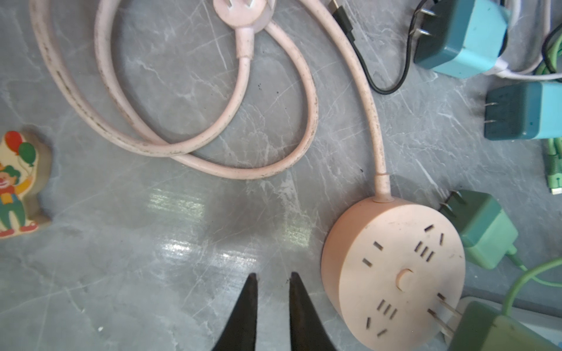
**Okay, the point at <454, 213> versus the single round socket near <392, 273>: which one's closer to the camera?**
the single round socket near <392, 273>

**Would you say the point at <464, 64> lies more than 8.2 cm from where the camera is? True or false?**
true

